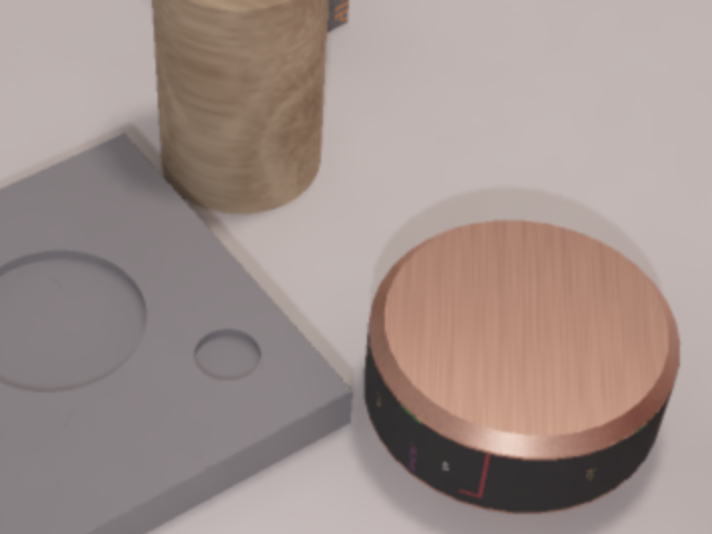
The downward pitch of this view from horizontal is 48 degrees.
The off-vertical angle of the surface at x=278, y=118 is 0 degrees.
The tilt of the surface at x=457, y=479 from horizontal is 90 degrees.
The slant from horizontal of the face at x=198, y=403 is 0 degrees.
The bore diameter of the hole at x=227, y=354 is 2 cm.
